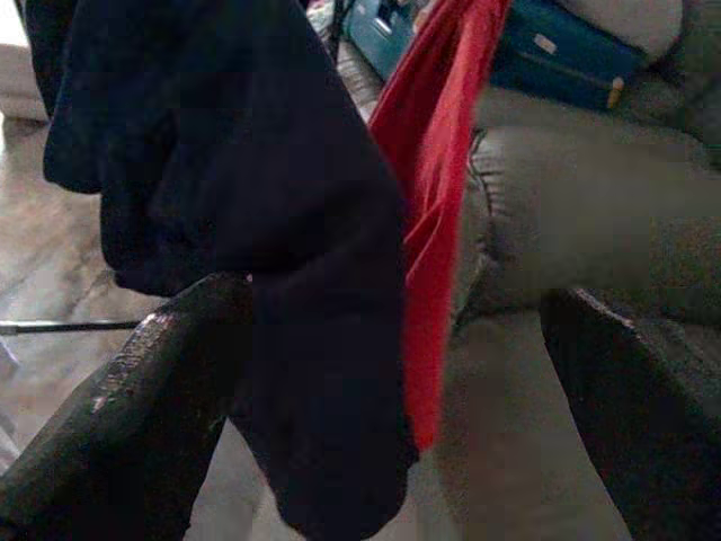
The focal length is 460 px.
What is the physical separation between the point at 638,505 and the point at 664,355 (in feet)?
0.08

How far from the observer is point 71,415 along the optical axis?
6.2 centimetres

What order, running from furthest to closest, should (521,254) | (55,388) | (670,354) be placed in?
(55,388), (521,254), (670,354)

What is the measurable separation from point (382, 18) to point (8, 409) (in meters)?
1.03

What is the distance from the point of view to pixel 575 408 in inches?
3.61

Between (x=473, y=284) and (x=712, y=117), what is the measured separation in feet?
2.17

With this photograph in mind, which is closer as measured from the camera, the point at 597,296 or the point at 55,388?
the point at 597,296

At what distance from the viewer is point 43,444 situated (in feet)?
0.20

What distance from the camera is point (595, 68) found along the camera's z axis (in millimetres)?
882

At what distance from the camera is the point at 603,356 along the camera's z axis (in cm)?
7.8

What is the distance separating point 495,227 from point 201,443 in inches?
20.33

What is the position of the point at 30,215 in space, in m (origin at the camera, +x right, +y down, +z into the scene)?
(-0.740, -0.116, 1.017)

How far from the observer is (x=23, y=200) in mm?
1046

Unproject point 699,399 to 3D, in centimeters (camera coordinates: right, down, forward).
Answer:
(4.7, 1.8, 6.3)

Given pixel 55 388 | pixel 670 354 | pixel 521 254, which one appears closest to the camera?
pixel 670 354

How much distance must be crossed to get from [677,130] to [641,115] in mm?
71

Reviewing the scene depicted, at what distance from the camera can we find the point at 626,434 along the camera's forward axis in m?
0.07

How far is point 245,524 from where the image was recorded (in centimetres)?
68.2

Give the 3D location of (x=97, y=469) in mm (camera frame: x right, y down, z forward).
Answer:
(-33, 26, 58)

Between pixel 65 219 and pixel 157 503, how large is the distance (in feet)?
3.88

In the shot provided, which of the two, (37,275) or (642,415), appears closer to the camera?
(642,415)

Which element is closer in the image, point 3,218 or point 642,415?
point 642,415

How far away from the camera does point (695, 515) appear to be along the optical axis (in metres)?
0.06
